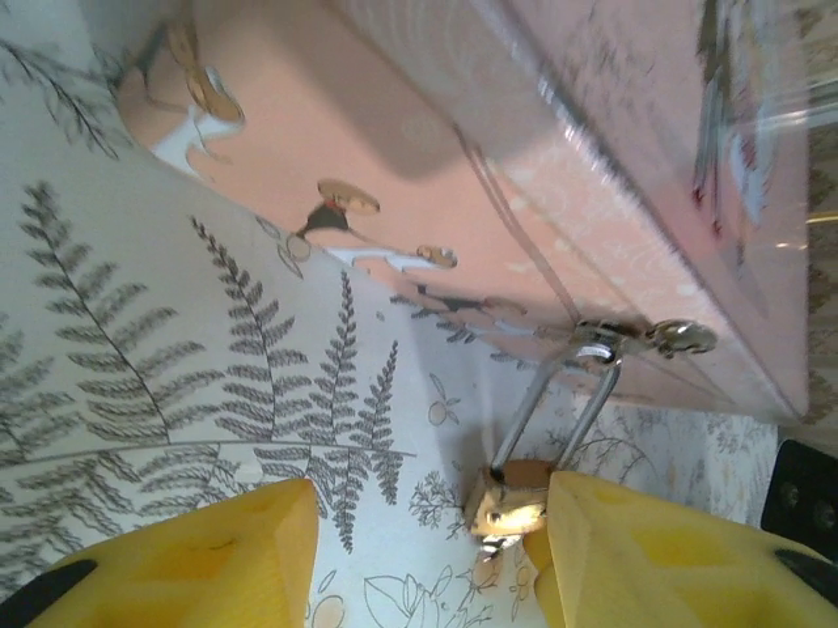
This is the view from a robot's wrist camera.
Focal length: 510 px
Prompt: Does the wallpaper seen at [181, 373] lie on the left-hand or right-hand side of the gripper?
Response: Left

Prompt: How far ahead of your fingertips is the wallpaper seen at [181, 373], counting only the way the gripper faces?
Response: Approx. 2.6 centimetres

